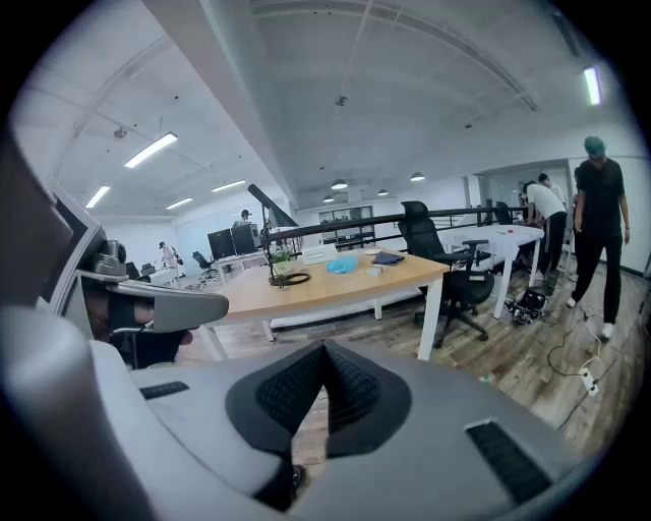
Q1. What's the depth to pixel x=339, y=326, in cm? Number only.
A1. 148

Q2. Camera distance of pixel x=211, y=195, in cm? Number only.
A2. 438

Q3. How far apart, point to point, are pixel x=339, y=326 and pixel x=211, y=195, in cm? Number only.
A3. 581

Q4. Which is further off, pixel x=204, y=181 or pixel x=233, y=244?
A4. pixel x=204, y=181

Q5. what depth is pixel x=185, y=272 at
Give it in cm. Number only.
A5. 452

